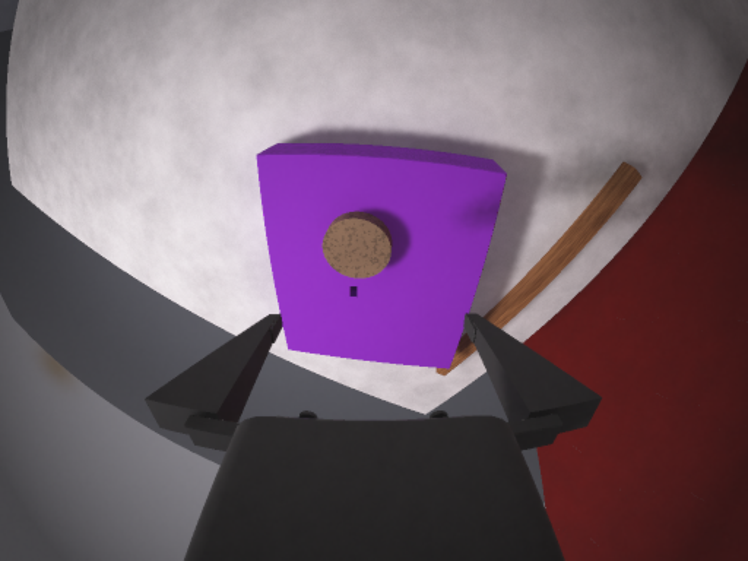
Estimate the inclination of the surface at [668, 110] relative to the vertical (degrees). 90°
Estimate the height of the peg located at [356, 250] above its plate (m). 0.012 m
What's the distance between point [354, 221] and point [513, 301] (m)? 0.174 m
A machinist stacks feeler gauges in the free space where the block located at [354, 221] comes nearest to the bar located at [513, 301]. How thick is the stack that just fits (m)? 0.009 m
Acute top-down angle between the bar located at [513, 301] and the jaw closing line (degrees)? 61°
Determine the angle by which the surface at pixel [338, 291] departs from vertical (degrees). 90°
